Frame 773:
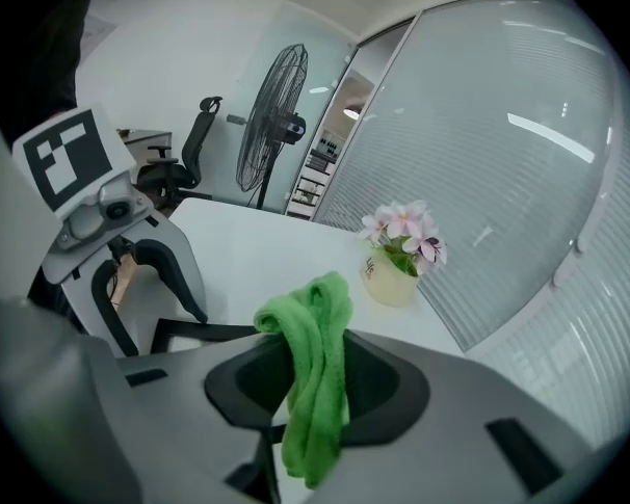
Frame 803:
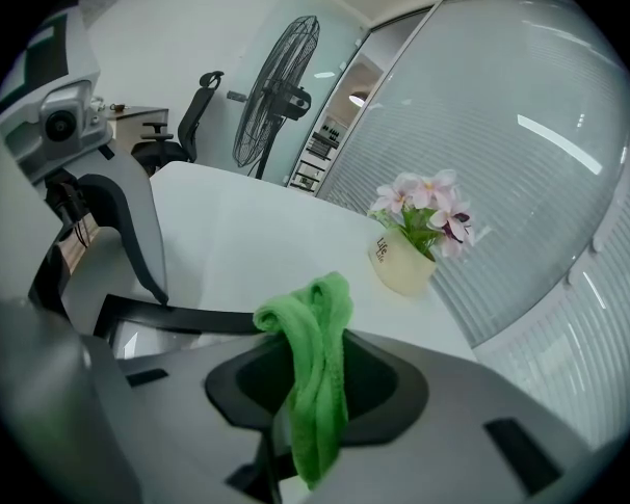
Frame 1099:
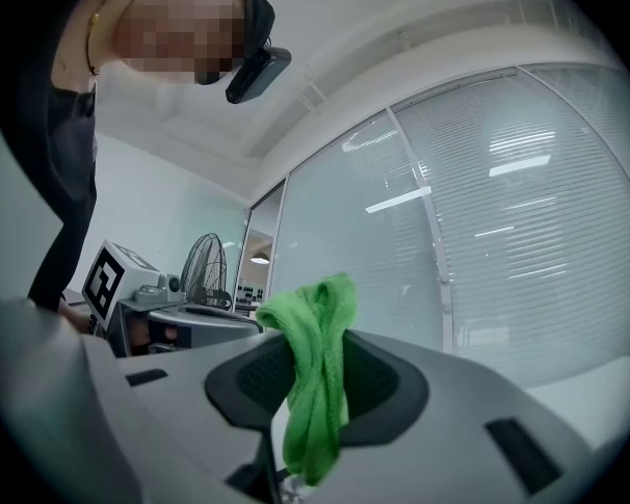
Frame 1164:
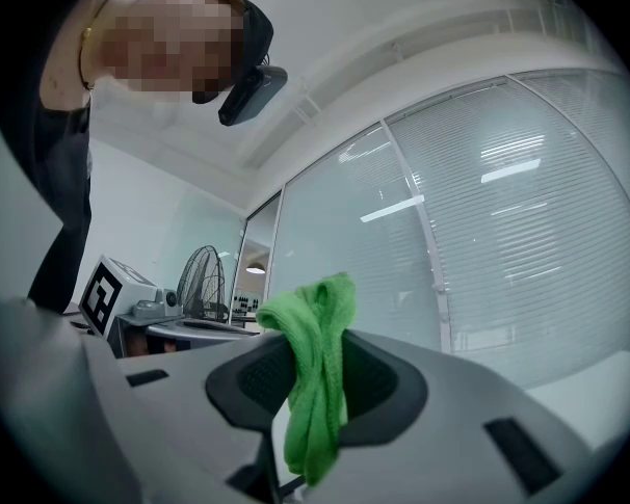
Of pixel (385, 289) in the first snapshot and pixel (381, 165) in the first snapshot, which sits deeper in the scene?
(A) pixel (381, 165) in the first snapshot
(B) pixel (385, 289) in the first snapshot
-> (A) pixel (381, 165) in the first snapshot
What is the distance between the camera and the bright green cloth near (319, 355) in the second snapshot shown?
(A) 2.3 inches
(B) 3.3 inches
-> (B) 3.3 inches
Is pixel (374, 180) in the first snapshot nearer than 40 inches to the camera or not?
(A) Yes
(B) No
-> (A) Yes
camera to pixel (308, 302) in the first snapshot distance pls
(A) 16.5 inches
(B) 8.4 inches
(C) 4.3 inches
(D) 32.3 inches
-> (C) 4.3 inches
